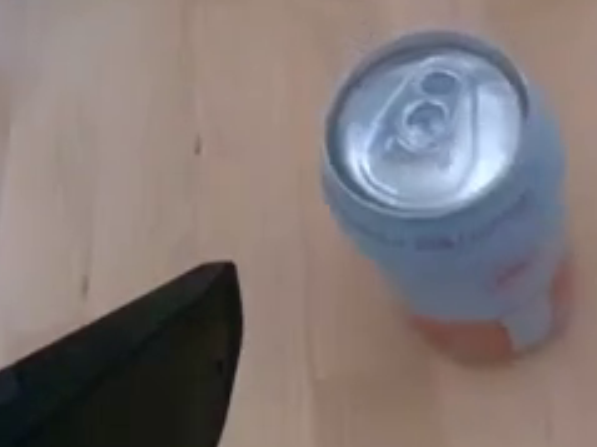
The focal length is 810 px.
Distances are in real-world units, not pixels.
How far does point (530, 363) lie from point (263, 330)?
105mm

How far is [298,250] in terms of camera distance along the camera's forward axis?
338 mm

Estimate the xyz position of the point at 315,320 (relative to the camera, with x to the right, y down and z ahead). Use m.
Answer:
(0.008, 0.037, 0.322)

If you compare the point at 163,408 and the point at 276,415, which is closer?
the point at 163,408

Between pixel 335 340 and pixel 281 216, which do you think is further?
pixel 281 216

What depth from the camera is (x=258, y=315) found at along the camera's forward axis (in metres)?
0.332

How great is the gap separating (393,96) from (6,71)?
0.952 feet

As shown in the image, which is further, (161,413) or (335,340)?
(335,340)

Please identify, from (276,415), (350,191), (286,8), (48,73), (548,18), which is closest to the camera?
(350,191)

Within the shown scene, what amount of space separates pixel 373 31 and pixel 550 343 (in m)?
0.169

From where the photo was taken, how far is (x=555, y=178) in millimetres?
206

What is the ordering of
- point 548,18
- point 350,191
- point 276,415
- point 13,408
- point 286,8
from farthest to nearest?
point 286,8, point 548,18, point 276,415, point 350,191, point 13,408

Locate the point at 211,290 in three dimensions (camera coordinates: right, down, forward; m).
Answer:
(-0.010, 0.008, 0.101)

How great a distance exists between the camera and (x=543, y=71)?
0.334 metres

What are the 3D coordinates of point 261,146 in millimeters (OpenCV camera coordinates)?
(-15, -35, 367)

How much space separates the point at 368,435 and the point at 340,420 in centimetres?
1.2

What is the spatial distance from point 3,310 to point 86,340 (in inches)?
12.01

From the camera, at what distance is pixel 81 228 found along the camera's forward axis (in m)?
0.380

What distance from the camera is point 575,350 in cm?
28.2

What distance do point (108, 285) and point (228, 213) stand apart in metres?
0.058

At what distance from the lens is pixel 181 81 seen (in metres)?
0.399

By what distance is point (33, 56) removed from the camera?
439 mm

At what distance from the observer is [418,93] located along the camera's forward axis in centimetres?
20.7
